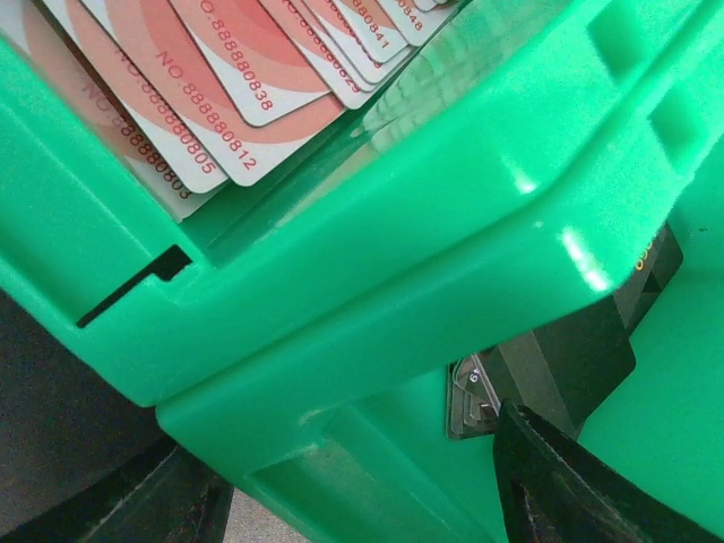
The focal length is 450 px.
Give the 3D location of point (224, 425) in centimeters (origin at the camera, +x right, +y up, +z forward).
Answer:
(-2.0, -2.2, 6.4)

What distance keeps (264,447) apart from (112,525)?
0.071 feet

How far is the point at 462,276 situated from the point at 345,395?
0.023m

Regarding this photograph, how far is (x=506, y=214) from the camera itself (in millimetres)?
50

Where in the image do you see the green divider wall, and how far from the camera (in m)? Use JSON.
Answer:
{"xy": [373, 283], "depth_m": 0.050}

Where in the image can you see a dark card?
[588,345]

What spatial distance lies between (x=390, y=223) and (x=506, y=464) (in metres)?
0.062

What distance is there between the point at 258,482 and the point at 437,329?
4.5cm

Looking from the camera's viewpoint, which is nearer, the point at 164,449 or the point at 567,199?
the point at 567,199

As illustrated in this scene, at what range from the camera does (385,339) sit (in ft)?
0.174

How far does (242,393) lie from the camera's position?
6.0 cm

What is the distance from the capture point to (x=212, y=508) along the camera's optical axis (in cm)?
8.2

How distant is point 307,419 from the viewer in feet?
0.209

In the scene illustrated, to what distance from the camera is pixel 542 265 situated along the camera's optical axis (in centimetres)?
5.0

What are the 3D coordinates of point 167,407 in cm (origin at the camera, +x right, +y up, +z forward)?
(-2.8, -1.9, 6.4)

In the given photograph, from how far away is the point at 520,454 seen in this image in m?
0.078

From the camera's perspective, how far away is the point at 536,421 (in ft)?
0.260
